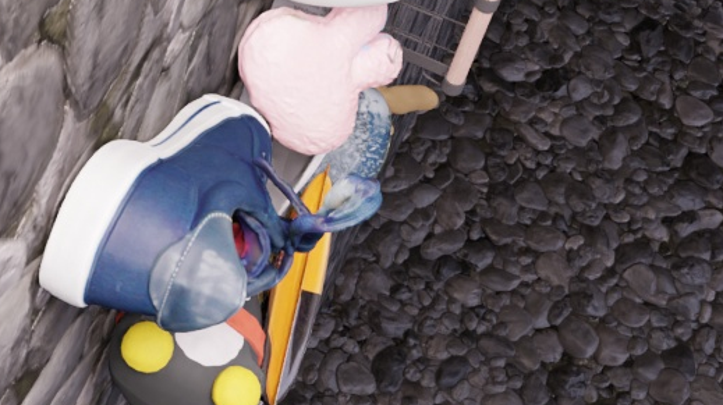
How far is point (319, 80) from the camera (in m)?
0.78
